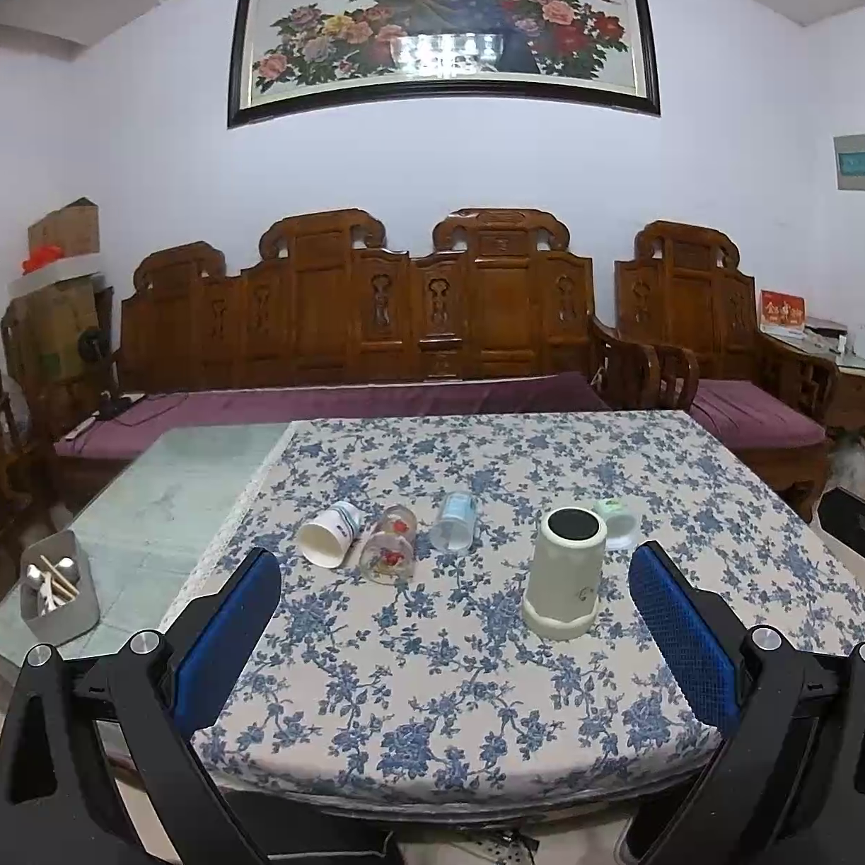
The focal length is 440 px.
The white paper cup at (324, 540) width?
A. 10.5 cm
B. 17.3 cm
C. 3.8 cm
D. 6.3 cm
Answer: D.
